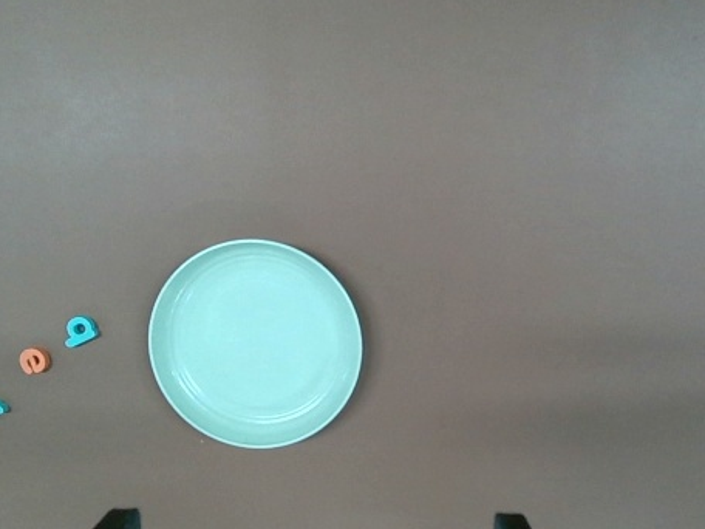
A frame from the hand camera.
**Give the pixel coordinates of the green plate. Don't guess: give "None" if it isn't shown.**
column 257, row 342

